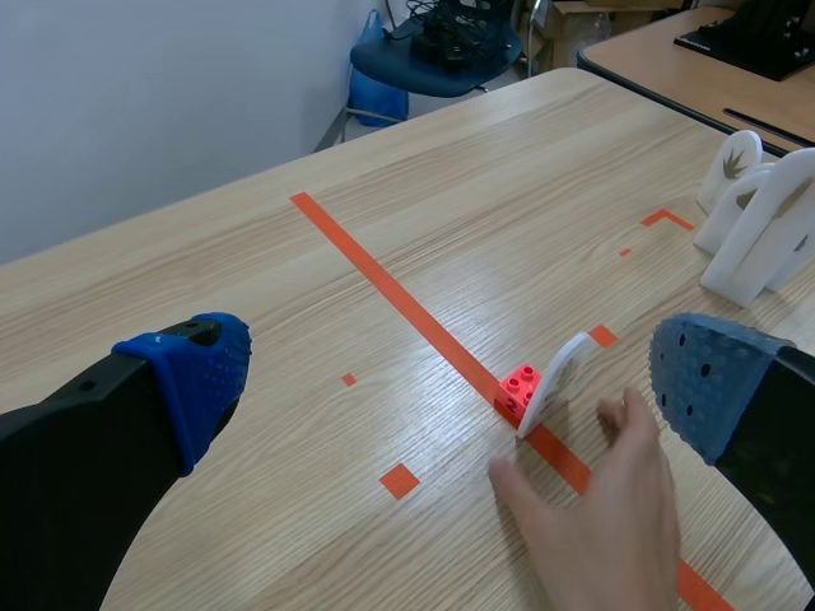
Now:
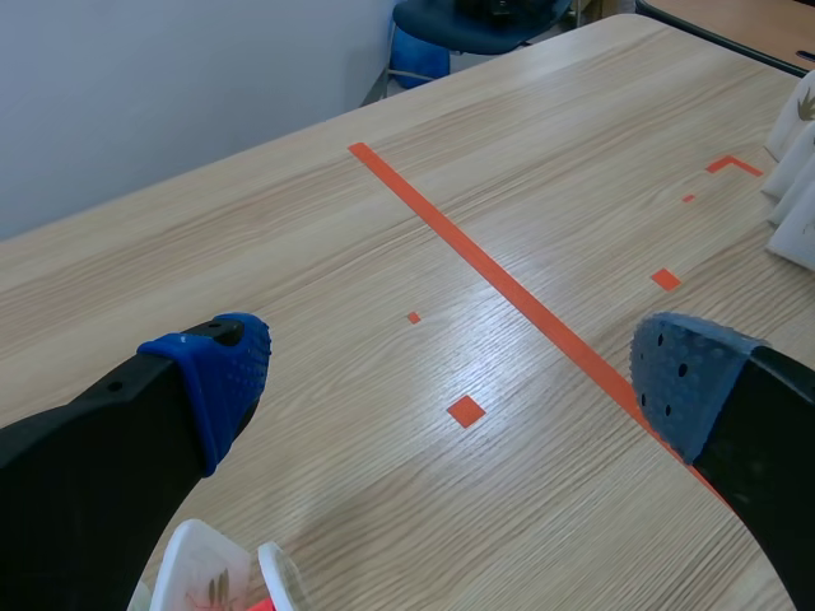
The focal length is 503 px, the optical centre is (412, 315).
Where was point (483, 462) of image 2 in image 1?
[415, 537]
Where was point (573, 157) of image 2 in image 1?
[515, 209]
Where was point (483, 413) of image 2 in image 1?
[417, 482]
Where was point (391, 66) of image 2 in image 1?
[350, 105]
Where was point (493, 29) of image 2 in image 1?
[448, 73]
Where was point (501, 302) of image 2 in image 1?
[439, 361]
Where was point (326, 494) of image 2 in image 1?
[248, 578]
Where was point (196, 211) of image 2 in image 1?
[127, 265]
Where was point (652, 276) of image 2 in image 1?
[590, 333]
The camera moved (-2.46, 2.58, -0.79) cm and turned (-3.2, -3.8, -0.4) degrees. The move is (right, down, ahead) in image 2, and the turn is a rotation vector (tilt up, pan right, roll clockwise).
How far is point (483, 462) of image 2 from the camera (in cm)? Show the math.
Same point in image 1: (415, 537)
Lens distortion: small
With the camera's turn undone = (415, 537) rotated by (3.2, 3.8, 0.4) degrees = (447, 505)
Parallax in y = 505 - 462 = 43 px
Pixels from centre = 505 - 315 = 190 px
Depth = (focal length * move down - pixels from centre * move ahead) / parallax = (503 * 2.58 - 190 * (-0.79)) / 43 = (1297.74 - (-150.1)) / 43 = 1447.84 / 43 = 33.7 cm
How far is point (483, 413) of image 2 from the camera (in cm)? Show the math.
Same point in image 1: (417, 482)
Lens distortion: small
With the camera's turn undone = (417, 482) rotated by (3.2, 3.8, 0.4) degrees = (449, 452)
Parallax in y = 452 - 413 = 39 px
Pixels from centre = 452 - 315 = 137 px
Depth = (focal length * move down - pixels from centre * move ahead) / parallax = (503 * 2.58 - 137 * (-0.79)) / 39 = (1297.74 - (-108.23)) / 39 = 1405.97 / 39 = 36.1 cm
